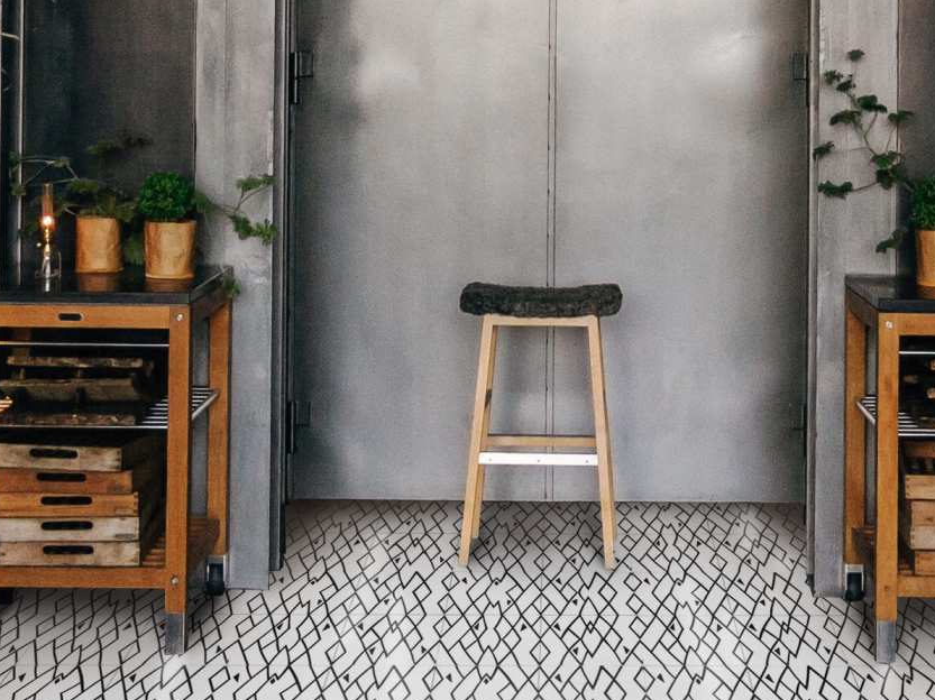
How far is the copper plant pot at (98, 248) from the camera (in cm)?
390.6
